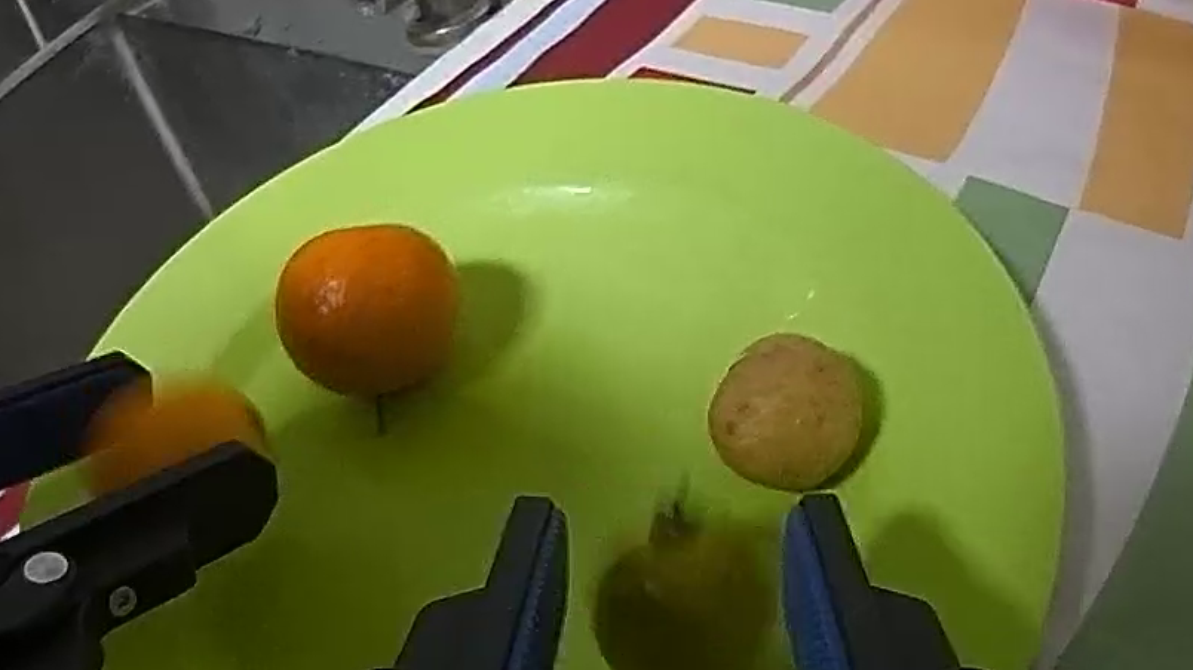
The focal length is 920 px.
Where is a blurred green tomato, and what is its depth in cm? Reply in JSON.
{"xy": [684, 614], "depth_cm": 13.0}
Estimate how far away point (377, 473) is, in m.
0.183
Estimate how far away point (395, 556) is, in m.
0.168
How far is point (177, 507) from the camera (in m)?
0.123
